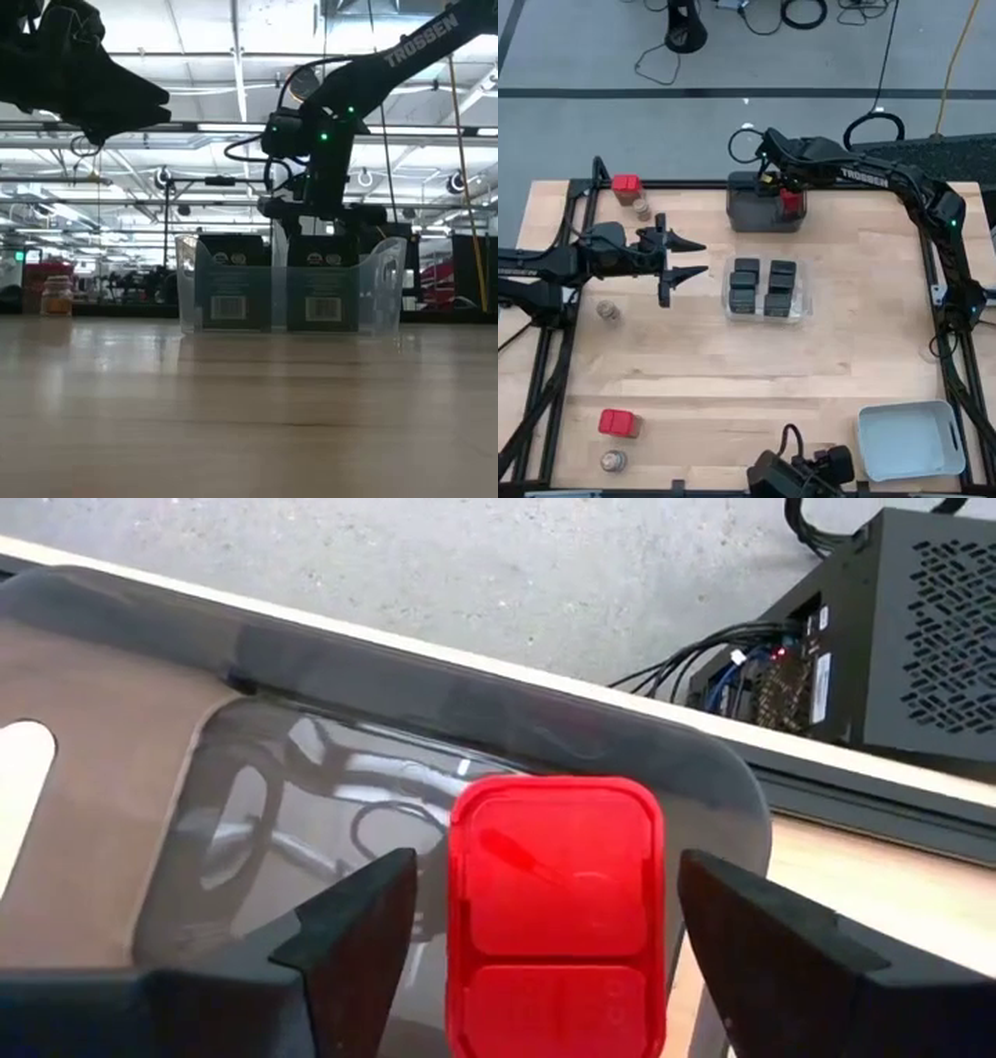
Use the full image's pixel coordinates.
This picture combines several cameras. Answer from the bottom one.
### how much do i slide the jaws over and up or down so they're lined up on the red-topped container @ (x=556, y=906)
right 0.1 cm and down 0.5 cm

